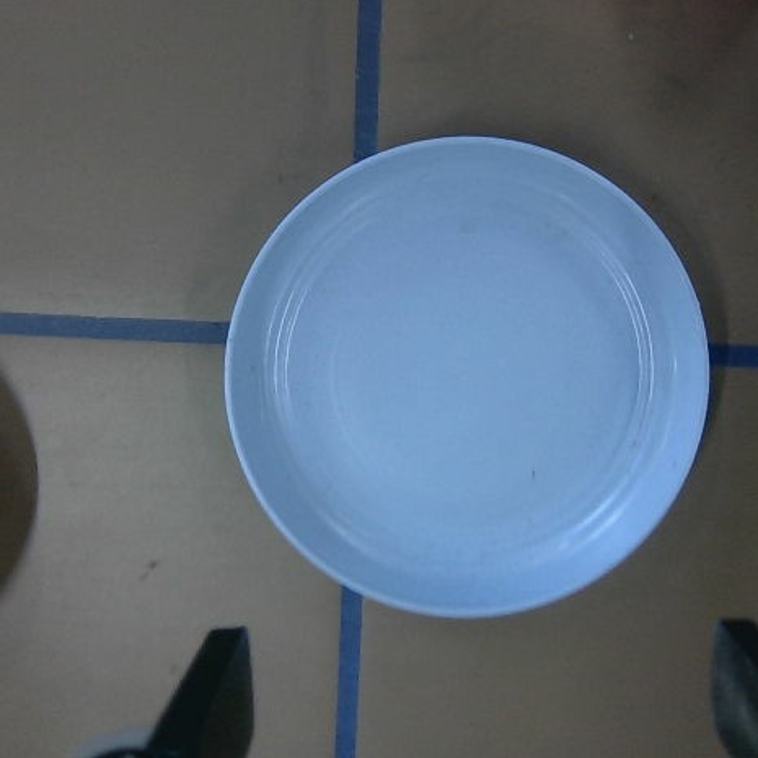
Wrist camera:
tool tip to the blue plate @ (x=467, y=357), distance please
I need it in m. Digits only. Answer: 0.184
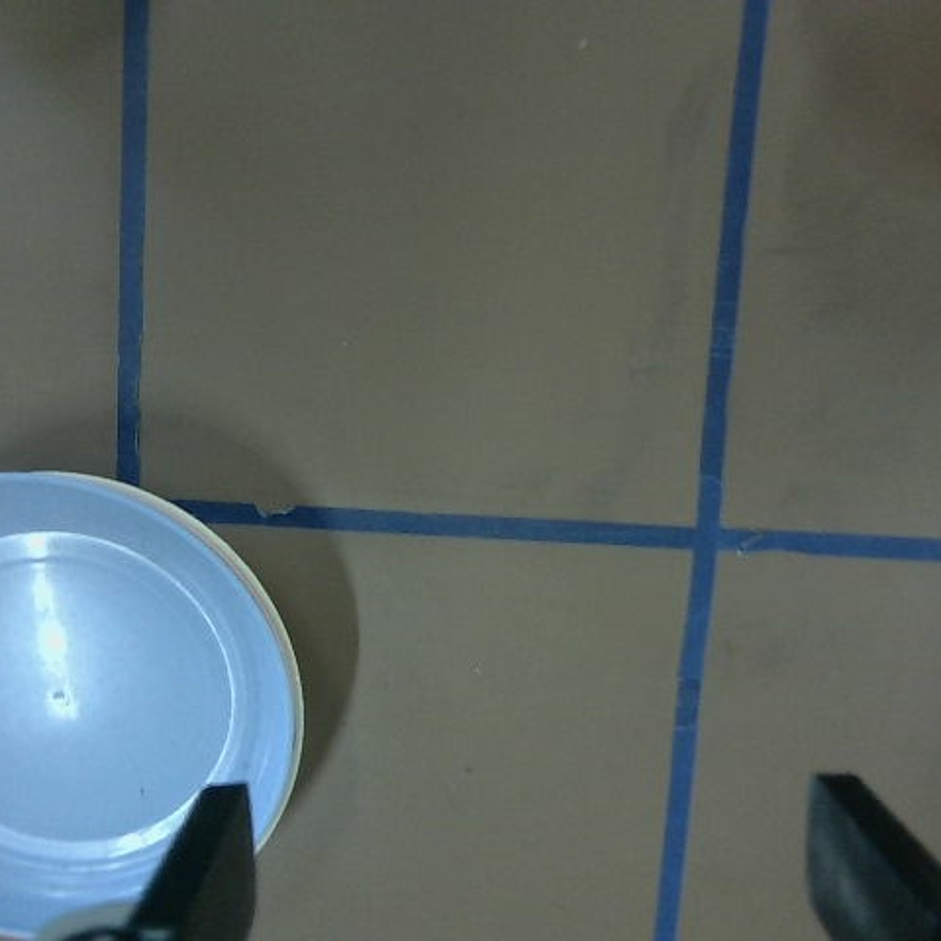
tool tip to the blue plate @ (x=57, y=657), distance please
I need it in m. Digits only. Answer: 0.296
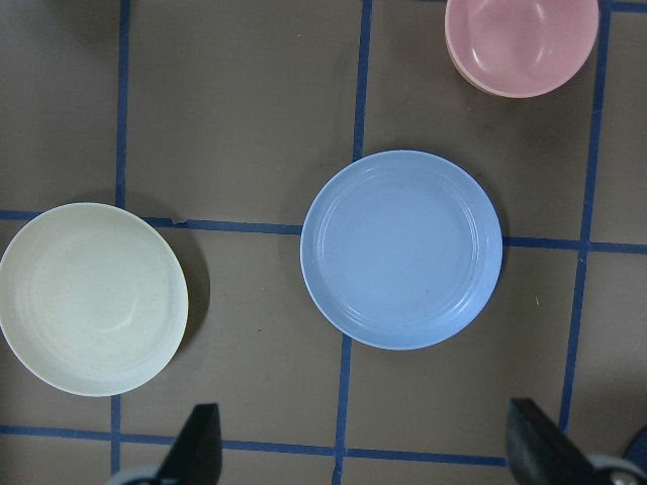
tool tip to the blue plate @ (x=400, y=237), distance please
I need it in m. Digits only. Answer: 0.339
